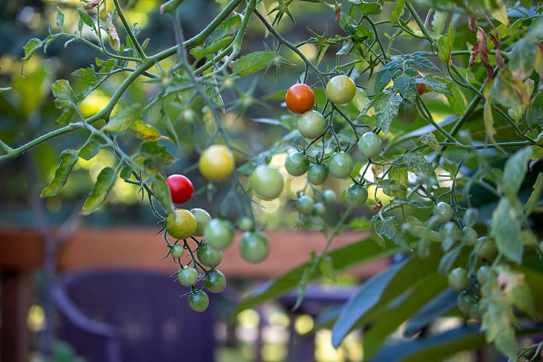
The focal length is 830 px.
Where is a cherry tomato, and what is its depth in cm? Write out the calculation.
Position in the image: (216, 162)
Endpoints: (203, 176), (229, 149)
Apparent size = sqrt((229 - 203)^2 + (176 - 149)^2) = 37 px
Real size: about 2.5 cm
Depth = focal length * real size / apparent size = 830 * 2.5 / 37 = 56.1 cm
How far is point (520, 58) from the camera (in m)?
0.615
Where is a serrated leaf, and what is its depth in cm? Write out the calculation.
Position in the image: (508, 229)
Endpoints: (503, 197), (513, 261)
Apparent size = sqrt((513 - 503)^2 + (261 - 197)^2) = 65 px
Real size: about 4.3 cm
Depth = focal length * real size / apparent size = 830 * 4.3 / 65 = 54.9 cm
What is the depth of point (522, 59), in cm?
61.3
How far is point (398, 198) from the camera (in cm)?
77.7
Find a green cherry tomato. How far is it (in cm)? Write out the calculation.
Position in the image: (267, 182)
Endpoints: (256, 168), (278, 196)
Apparent size = sqrt((278 - 256)^2 + (196 - 168)^2) = 36 px
Real size: about 2.5 cm
Depth = focal length * real size / apparent size = 830 * 2.5 / 36 = 57.6 cm
